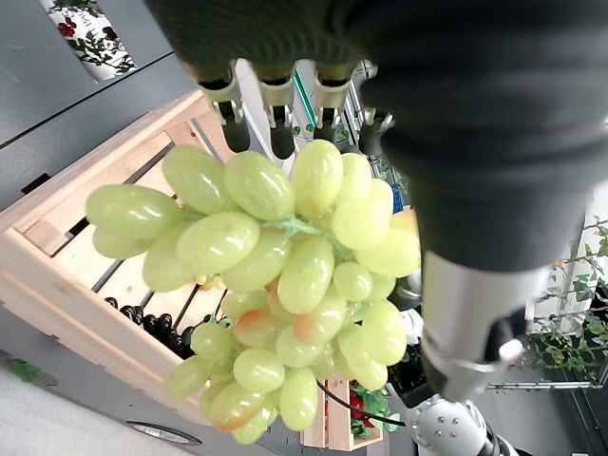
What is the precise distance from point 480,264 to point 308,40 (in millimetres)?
62

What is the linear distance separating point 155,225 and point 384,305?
10.2 centimetres

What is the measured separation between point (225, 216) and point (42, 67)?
1.463 ft

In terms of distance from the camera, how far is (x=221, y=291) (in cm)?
50.8

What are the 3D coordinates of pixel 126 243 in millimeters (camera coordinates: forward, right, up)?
(120, -74, 0)

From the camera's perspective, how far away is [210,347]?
0.516 feet

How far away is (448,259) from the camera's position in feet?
0.212

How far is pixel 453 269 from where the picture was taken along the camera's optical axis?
0.065m

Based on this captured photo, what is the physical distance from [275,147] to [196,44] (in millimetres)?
112

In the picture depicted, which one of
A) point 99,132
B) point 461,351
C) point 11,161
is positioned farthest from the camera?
point 99,132

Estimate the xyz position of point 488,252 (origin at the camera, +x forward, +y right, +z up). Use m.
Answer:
(0.058, 0.035, -0.002)

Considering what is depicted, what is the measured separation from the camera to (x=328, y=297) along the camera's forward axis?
118 mm

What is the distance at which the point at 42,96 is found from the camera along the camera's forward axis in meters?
0.357

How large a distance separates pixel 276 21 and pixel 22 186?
409mm

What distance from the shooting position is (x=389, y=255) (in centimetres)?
11.7

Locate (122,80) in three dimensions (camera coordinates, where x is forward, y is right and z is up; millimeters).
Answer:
(470, -297, 260)

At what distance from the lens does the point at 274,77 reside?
0.126 metres

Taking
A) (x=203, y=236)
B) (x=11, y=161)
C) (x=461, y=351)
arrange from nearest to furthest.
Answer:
(x=461, y=351)
(x=203, y=236)
(x=11, y=161)

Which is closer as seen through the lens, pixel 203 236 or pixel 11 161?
pixel 203 236

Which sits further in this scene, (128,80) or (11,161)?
(128,80)

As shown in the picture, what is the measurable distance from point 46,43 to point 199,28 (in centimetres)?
48.0

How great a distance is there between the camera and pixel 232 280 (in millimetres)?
111

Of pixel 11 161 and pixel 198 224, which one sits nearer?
pixel 198 224
